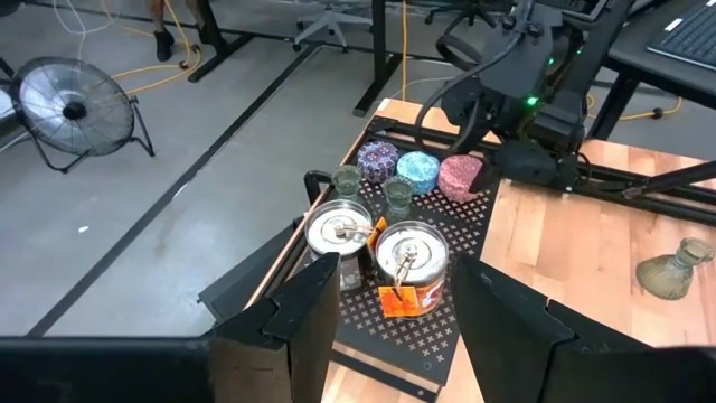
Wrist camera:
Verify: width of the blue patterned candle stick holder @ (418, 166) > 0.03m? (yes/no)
Yes.
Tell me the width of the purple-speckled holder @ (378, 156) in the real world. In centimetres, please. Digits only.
5.6
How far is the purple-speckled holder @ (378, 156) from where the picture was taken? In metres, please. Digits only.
0.545
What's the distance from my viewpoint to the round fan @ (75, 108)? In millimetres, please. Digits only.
1921
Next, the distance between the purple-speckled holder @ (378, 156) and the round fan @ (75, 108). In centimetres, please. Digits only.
212.7
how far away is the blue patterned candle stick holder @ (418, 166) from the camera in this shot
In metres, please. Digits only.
0.527
